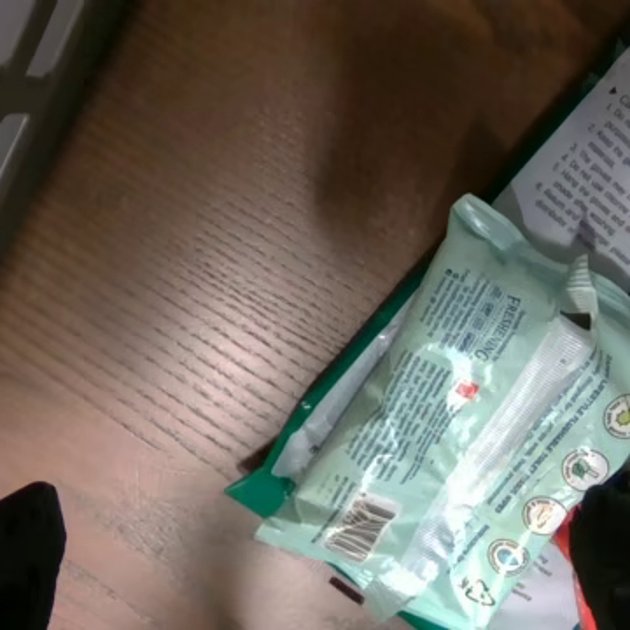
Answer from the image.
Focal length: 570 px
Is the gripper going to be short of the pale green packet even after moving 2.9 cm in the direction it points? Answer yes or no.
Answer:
yes
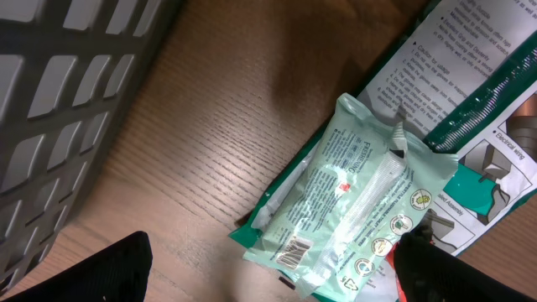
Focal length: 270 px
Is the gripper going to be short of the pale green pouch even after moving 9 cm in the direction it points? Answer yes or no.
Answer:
no
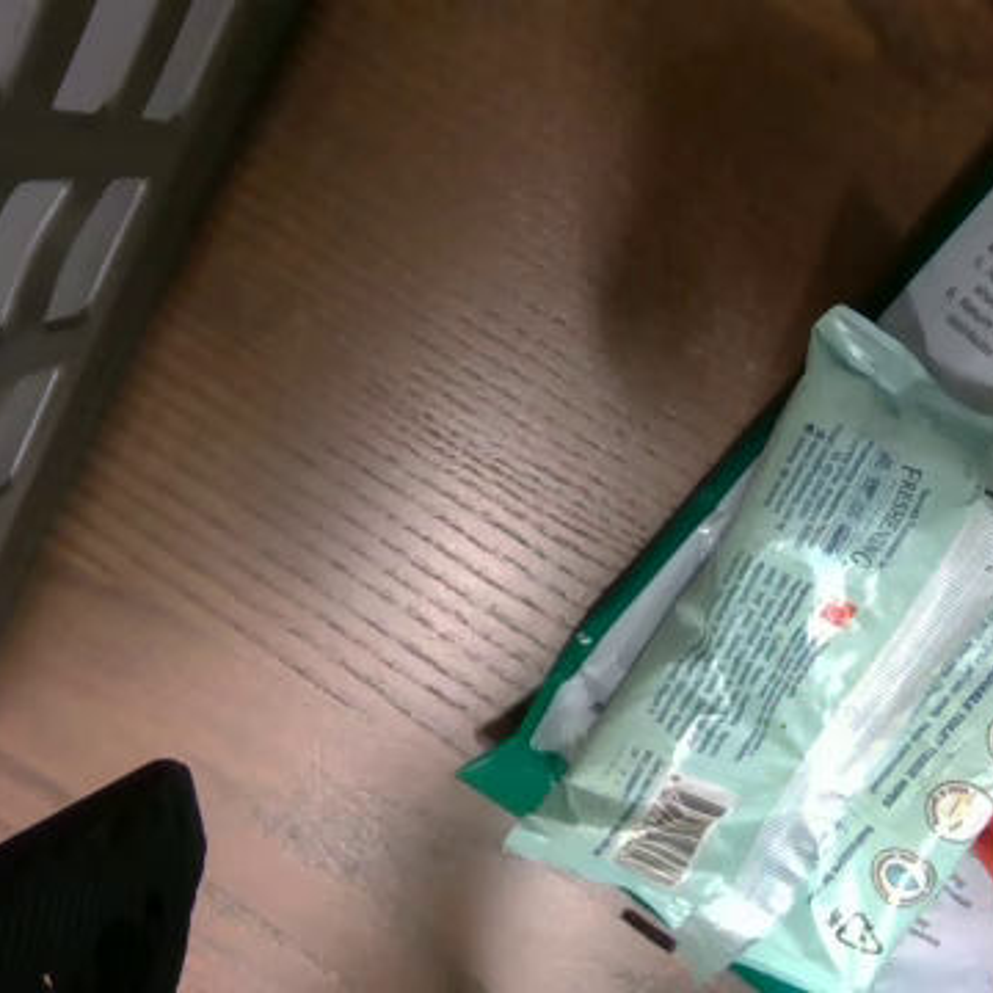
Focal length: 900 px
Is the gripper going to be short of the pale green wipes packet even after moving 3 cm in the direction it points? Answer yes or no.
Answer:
yes
